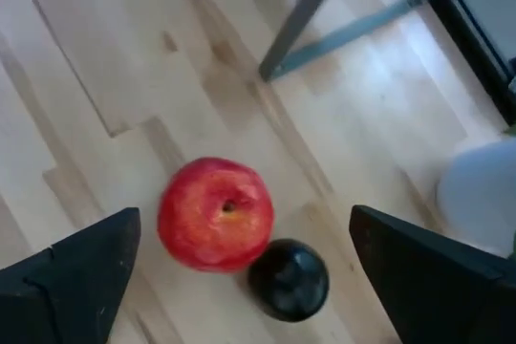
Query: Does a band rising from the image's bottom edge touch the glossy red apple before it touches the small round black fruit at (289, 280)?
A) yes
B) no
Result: B) no
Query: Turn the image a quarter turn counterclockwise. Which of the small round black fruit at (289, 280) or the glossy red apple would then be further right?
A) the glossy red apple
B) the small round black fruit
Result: B) the small round black fruit
